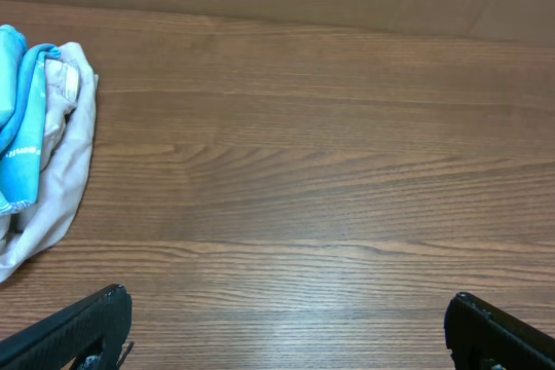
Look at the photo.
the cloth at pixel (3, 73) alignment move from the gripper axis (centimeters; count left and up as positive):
28, 3
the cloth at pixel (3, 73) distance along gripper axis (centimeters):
26
